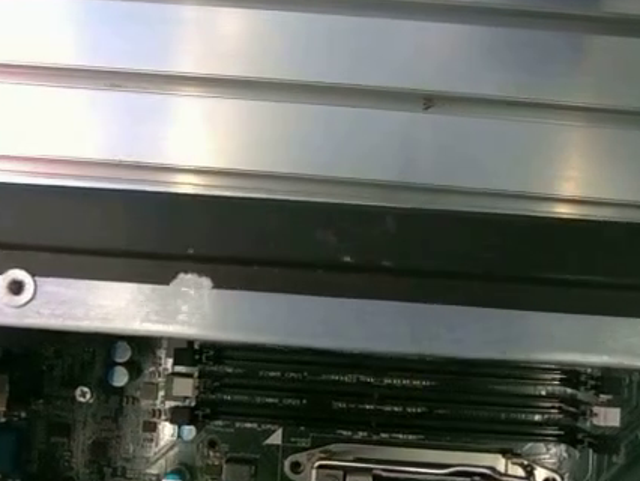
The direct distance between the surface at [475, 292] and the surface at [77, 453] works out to nineteen centimetres.
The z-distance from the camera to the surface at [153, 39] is twenty-six centimetres.
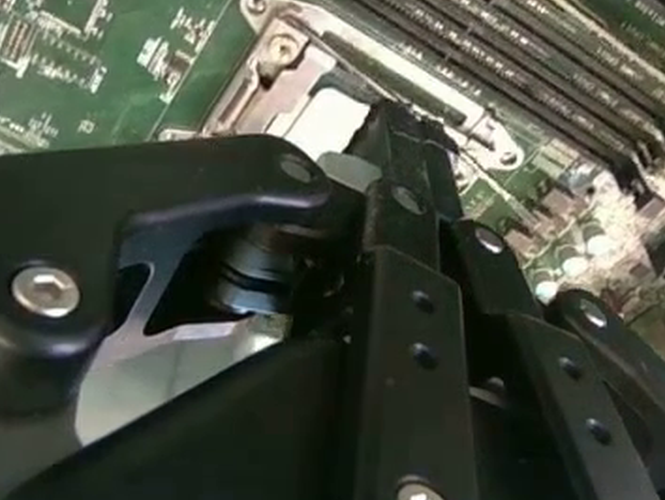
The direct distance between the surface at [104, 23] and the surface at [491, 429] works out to eighteen centimetres.
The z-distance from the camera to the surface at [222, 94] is twenty-three centimetres.
